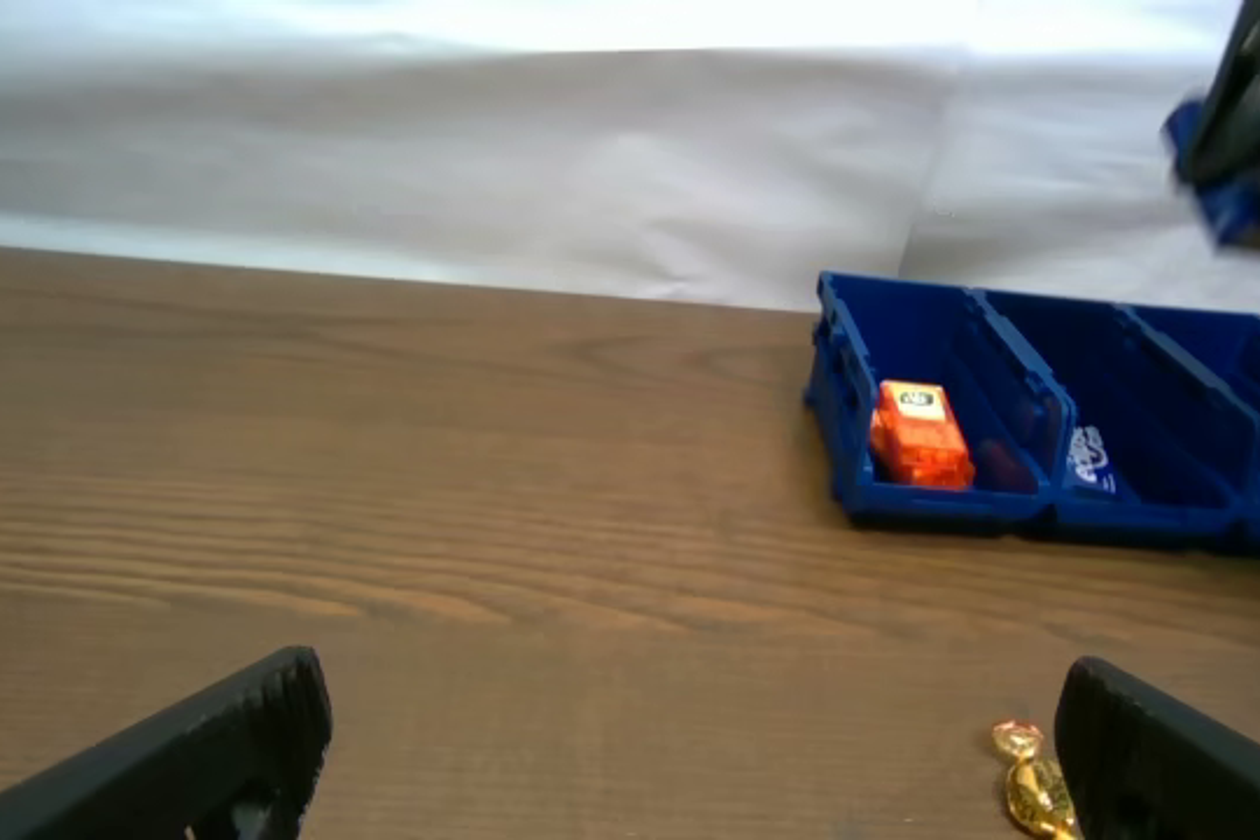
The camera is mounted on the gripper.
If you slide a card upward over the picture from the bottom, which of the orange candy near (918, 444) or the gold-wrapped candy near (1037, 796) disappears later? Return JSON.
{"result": "the orange candy"}
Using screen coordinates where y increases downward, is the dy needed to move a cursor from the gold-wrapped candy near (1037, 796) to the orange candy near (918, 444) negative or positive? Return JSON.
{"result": "negative"}
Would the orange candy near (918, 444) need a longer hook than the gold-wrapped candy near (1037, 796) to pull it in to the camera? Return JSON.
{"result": "yes"}
